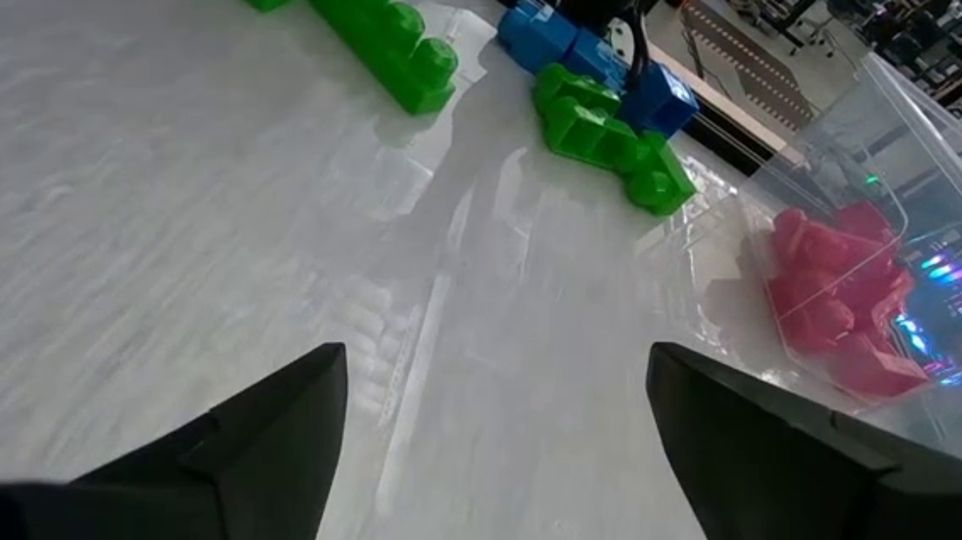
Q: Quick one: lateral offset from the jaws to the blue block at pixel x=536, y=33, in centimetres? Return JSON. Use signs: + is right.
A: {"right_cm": 6.5}
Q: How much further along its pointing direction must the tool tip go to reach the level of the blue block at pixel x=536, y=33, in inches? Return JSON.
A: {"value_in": 15.9}
